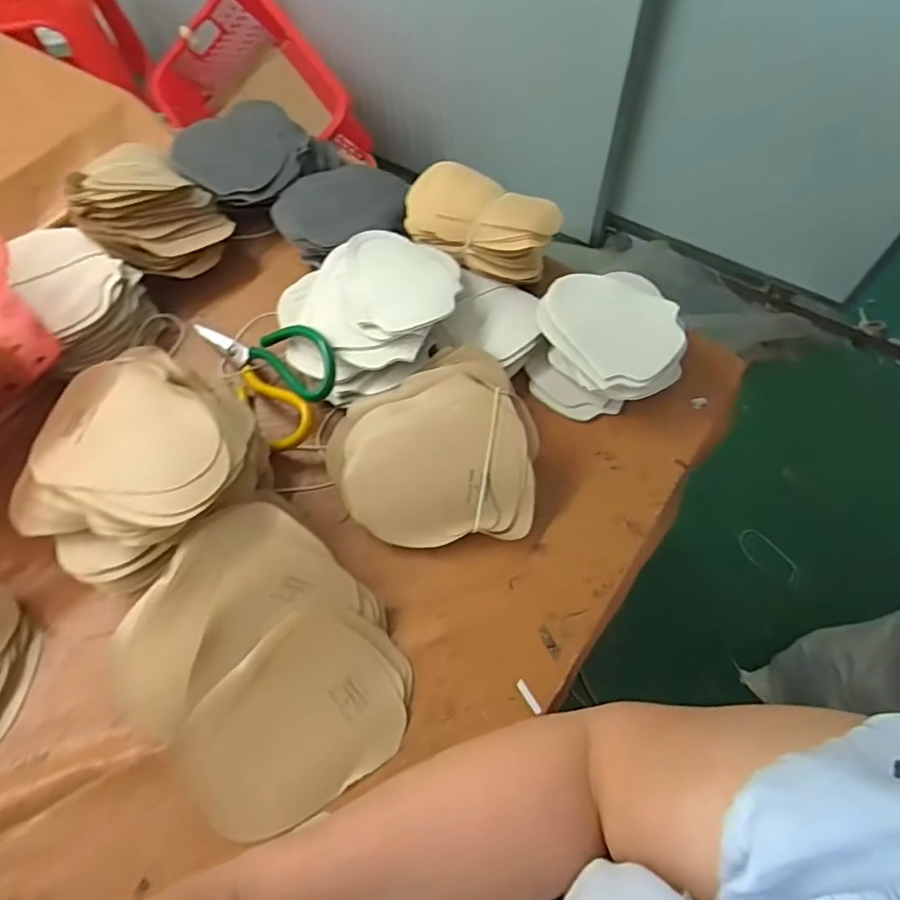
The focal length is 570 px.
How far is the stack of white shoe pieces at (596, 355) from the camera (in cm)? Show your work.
Opposite edges: (525, 369), (681, 369)
Real size ≈ 14.4 cm
Apparent size = 681 - 525 = 156 px
Depth = focal length * real size / apparent size = 570 * 14.4 / 156 = 52.6 cm
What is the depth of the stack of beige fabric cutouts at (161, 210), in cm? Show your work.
Opposite edges: (89, 163), (215, 266)
Real size ≈ 16.4 cm
Apparent size = sqrt((215 - 89)^2 + (266 - 163)^2) = 163 px
Depth = focal length * real size / apparent size = 570 * 16.4 / 163 = 57.3 cm
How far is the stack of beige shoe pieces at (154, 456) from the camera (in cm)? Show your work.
Opposite edges: (59, 563), (247, 403)
Real size ≈ 18.8 cm
Apparent size = sqrt((247 - 59)^2 + (563 - 403)^2) = 247 px
Depth = focal length * real size / apparent size = 570 * 18.8 / 247 = 43.4 cm
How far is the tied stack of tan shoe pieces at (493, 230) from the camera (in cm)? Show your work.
Opposite edges: (406, 194), (545, 252)
Real size ≈ 15.1 cm
Apparent size = sqrt((545 - 406)^2 + (252 - 194)^2) = 151 px
Depth = focal length * real size / apparent size = 570 * 15.1 / 151 = 57.0 cm
